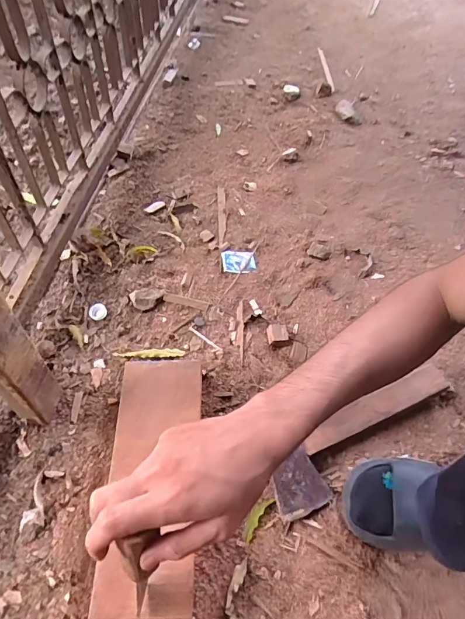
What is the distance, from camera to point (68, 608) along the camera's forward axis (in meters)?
0.481

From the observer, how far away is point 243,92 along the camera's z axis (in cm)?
121.4

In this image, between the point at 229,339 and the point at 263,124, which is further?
the point at 263,124

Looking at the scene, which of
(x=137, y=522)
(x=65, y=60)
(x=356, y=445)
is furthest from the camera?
(x=65, y=60)

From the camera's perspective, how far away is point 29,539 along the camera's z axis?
52.1 cm

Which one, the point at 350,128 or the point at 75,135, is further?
the point at 350,128

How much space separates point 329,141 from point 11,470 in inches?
40.81

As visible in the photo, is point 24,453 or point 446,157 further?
point 446,157

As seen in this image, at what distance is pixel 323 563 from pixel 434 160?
99.1 cm

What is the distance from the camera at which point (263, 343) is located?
0.710 metres

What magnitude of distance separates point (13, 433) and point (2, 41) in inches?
21.83

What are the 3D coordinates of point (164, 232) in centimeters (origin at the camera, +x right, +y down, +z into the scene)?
(-14.7, -16.8, 86.4)

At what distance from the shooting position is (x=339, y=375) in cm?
34.4

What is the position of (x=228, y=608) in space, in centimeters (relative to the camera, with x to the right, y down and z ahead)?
(-0.5, 36.3, 49.4)

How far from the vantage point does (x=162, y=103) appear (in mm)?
1176

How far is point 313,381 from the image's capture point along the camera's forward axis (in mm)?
344

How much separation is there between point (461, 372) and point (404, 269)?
0.785ft

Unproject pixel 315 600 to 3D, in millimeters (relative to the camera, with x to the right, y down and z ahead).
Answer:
(101, 357, 500)

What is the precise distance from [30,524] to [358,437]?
476 mm

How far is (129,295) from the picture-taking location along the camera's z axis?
2.457 feet

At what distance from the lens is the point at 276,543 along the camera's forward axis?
0.532m

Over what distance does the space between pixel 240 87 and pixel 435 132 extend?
23.29 inches

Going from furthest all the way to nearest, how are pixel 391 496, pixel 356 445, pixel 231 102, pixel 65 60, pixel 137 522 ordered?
pixel 231 102, pixel 65 60, pixel 356 445, pixel 391 496, pixel 137 522
